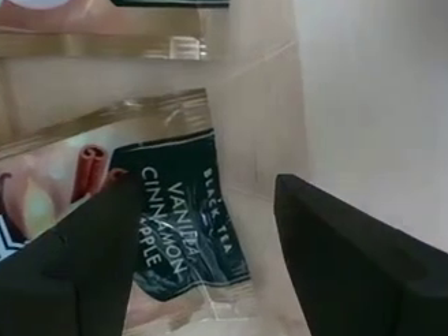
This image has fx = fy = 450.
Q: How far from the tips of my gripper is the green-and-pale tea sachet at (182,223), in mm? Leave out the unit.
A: 11
